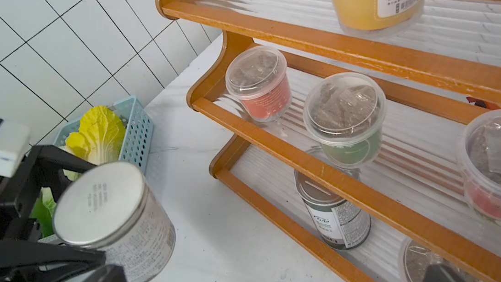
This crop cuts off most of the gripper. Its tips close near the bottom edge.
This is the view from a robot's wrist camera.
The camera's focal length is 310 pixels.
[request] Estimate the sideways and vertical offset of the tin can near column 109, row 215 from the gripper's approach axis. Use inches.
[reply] 6 left / 5 down
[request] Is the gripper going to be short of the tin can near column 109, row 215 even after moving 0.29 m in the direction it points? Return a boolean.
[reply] False
